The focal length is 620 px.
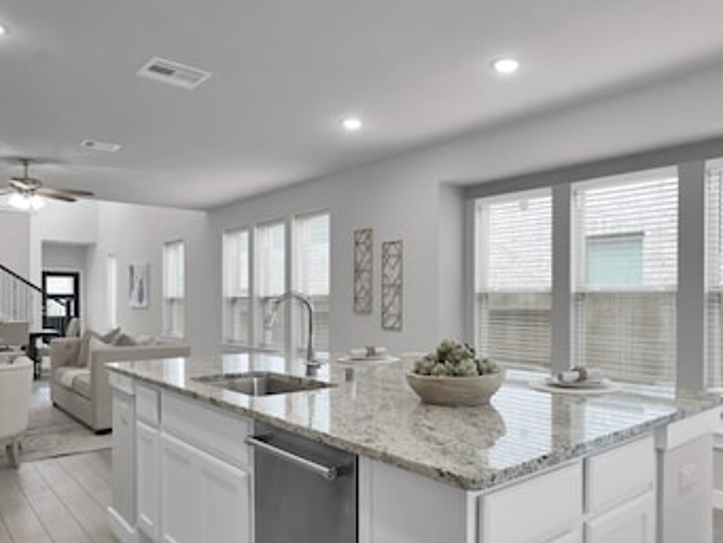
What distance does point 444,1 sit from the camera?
9.26 ft

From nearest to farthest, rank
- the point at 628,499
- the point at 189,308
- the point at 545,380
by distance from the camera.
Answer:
the point at 628,499 < the point at 545,380 < the point at 189,308

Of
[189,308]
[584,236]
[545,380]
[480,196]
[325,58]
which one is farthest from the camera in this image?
[189,308]

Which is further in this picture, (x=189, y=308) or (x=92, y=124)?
(x=189, y=308)

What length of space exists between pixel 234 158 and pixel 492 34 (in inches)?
132

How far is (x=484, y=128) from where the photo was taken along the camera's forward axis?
4.75 metres

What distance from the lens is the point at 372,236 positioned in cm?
600

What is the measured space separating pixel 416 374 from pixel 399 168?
3.83m

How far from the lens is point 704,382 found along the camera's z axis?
3.61 metres

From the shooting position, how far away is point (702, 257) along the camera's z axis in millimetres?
3652

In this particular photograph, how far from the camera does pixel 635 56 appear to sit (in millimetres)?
3282

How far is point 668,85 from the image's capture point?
3.60 meters

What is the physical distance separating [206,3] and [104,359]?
3.79 metres

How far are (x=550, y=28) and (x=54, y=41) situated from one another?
2.51m

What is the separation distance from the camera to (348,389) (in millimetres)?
2435

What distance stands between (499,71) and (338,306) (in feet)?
11.1

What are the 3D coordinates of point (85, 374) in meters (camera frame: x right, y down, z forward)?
(-2.65, 1.02, 6.36)

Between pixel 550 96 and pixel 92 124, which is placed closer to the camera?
pixel 550 96

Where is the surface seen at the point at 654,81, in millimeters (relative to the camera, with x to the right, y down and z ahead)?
(1765, -1136, 3619)

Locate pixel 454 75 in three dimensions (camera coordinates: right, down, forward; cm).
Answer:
(57, -116, 371)

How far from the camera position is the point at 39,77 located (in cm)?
397

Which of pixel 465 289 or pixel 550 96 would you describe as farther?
pixel 465 289

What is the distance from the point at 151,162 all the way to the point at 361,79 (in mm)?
3039
